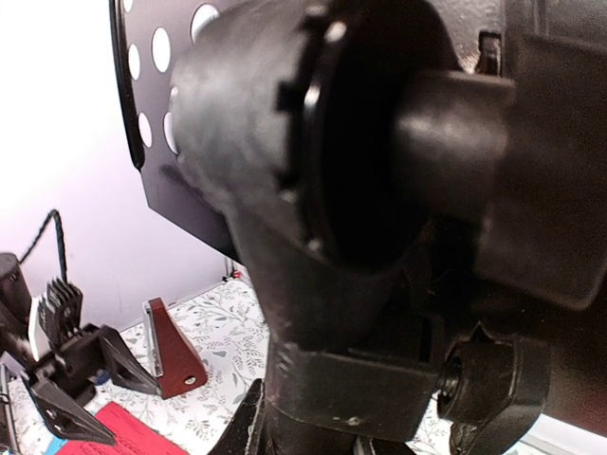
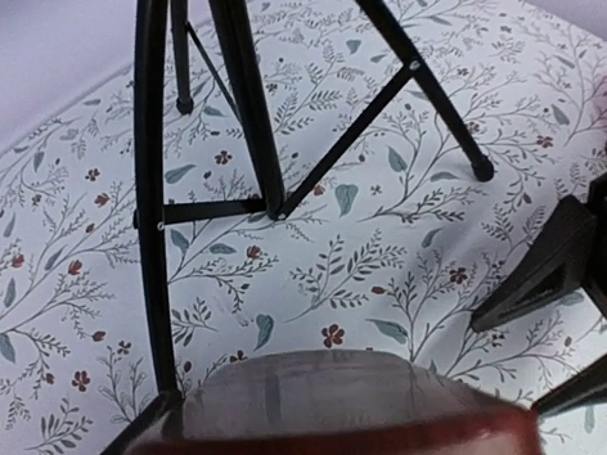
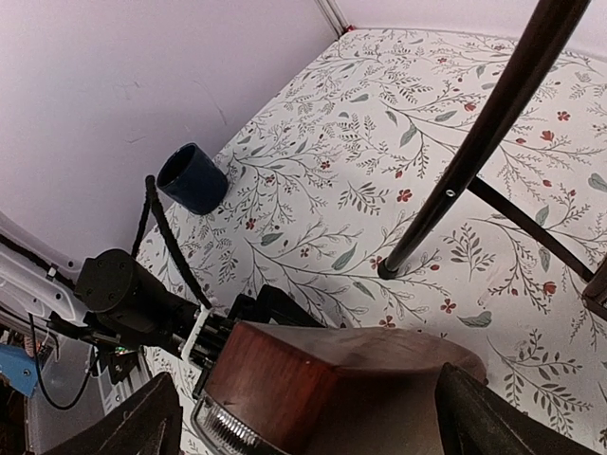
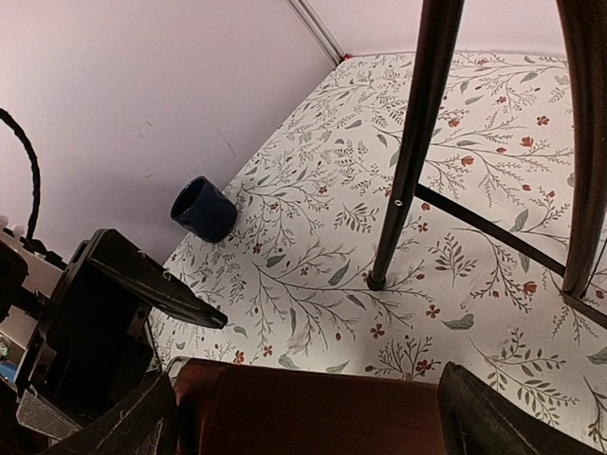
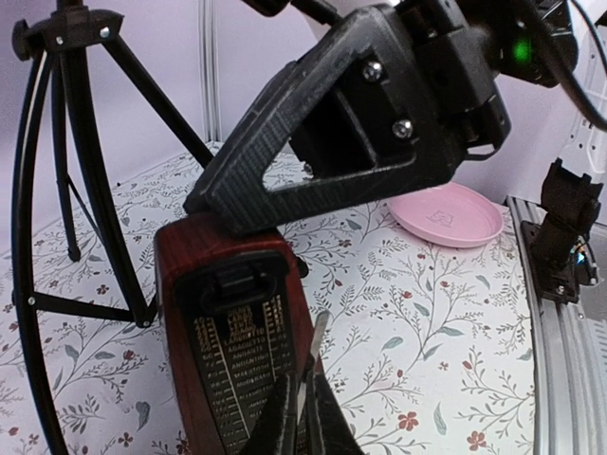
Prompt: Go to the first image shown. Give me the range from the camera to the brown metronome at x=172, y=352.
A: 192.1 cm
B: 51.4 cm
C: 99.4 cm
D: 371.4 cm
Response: B

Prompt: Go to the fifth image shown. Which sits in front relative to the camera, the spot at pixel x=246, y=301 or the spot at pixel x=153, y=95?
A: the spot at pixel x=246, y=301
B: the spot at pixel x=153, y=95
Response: A

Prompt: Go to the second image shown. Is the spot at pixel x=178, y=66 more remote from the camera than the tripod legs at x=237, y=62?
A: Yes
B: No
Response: A

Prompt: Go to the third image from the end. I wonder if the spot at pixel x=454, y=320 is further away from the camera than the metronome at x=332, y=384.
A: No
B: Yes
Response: B

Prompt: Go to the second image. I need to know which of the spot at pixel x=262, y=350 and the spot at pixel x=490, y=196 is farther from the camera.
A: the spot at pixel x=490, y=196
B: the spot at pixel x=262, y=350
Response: A

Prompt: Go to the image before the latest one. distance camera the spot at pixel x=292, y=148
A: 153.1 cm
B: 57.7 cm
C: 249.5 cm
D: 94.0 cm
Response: B

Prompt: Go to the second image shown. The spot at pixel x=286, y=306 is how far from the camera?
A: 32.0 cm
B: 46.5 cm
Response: A

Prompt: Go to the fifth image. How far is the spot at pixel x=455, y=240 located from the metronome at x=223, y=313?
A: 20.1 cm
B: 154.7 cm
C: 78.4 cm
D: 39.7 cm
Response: D

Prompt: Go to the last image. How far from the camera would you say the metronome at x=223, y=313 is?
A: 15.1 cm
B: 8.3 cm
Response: B

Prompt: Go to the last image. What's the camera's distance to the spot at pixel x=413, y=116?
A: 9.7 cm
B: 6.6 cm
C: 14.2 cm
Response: A

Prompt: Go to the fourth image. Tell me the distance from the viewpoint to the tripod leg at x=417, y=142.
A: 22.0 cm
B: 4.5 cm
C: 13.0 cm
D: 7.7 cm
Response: C

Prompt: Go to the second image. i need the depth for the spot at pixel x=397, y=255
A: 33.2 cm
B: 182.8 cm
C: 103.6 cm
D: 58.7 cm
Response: A

